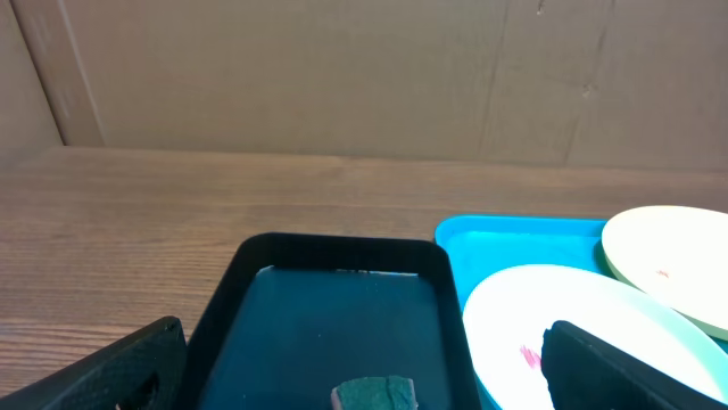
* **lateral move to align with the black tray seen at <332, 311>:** 2.9cm to the left
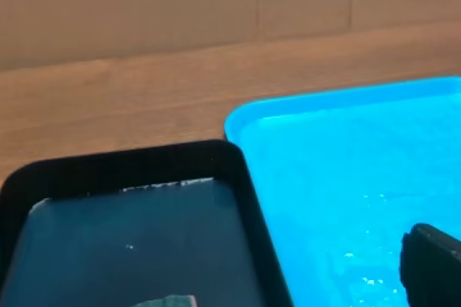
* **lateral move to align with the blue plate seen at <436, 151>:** 21.1cm to the right
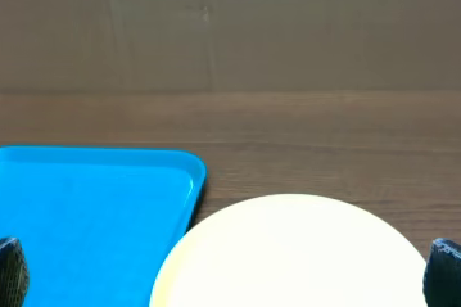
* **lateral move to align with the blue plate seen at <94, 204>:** 13.2cm to the left
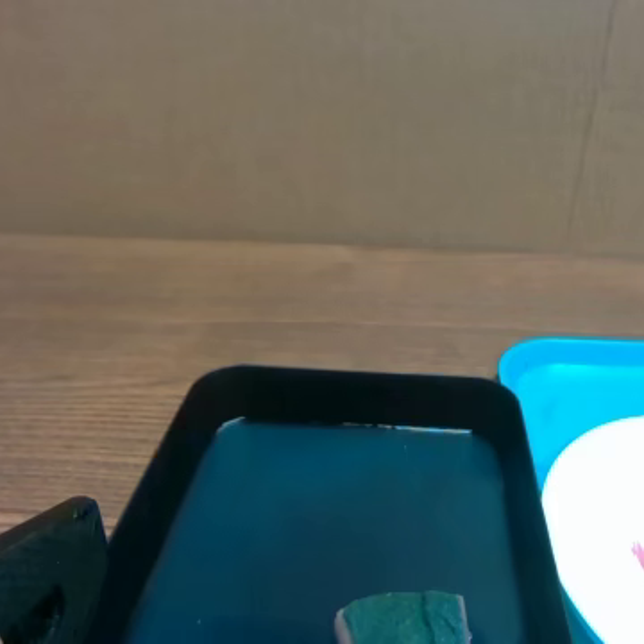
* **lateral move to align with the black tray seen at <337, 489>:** 2.9cm to the left
